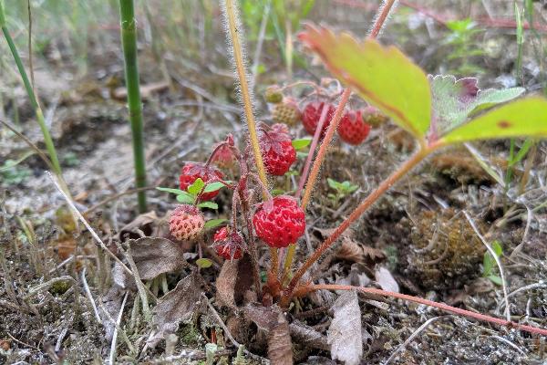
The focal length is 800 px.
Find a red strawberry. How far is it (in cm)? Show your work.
Position in the image: (279, 222)
Opposite edges: (256, 234), (301, 209)
Span in pixels = sqrt((301 - 256)^2 + (234 - 209)^2) = 51 px
Physical span: about 1.3 cm
Distance from the camera = focal length * physical span / span in pixels = 800 * 1.3 / 51 = 20.4 cm
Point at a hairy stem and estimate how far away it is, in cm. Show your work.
Position in the image: (353, 218)
Opposite edges: (282, 306), (428, 149)
Span in pixels = sqrt((428 - 282)^2 + (306 - 149)^2) = 214 px
Physical span: about 5.2 cm
Distance from the camera = focal length * physical span / span in pixels = 800 * 5.2 / 214 = 19.4 cm
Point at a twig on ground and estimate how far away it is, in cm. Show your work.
Position in the image: (497, 263)
Opposite edges: (465, 211), (510, 320)
Span in pixels = sqrt((510 - 465)^2 + (320 - 211)^2) = 118 px
Physical span: about 3.5 cm
Distance from the camera = focal length * physical span / span in pixels = 800 * 3.5 / 118 = 23.7 cm
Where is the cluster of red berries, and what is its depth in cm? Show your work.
Position in the image: (266, 216)
Opposite edges: (175, 238), (295, 160)
Span in pixels = sqrt((295 - 175)^2 + (238 - 160)^2) = 143 px
Physical span: about 3.8 cm
Distance from the camera = focal length * physical span / span in pixels = 800 * 3.8 / 143 = 21.3 cm
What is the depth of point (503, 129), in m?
0.16
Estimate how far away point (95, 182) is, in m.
0.31
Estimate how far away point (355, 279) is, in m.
0.24
